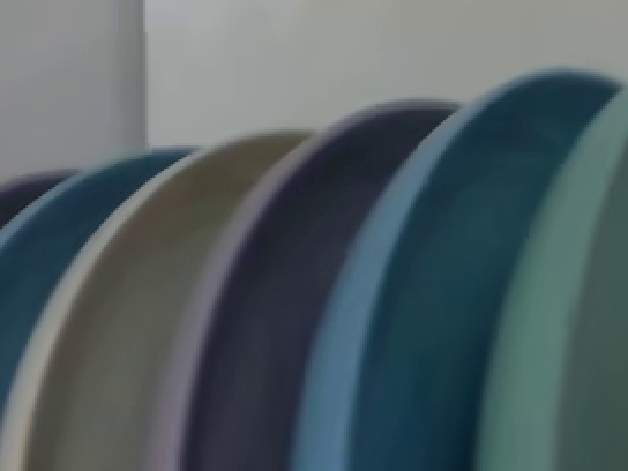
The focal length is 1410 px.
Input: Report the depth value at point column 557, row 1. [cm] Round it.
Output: roughly 45 centimetres
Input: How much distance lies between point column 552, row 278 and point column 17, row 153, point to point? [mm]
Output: roughly 358 millimetres
